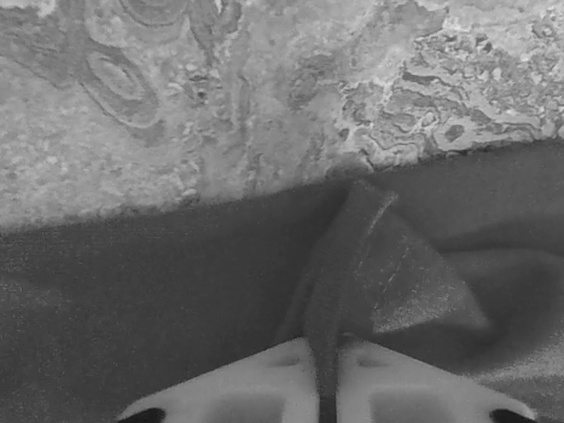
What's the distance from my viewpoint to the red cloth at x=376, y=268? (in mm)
87 mm.
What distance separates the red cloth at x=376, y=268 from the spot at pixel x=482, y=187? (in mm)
26 mm.
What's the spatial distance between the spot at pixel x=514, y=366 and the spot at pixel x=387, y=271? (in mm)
29 mm.
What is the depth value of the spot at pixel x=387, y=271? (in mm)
87 mm.
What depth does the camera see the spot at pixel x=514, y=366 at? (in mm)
86 mm.
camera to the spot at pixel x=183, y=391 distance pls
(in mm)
71 mm.
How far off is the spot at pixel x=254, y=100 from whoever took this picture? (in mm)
88 mm.
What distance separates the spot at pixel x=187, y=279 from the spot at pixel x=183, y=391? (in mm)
24 mm.
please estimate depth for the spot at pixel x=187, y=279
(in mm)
91 mm.
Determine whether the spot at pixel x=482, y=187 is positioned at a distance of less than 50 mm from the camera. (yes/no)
No.
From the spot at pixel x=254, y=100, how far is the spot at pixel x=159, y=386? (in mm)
58 mm.
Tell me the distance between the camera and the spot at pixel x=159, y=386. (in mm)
95 mm.
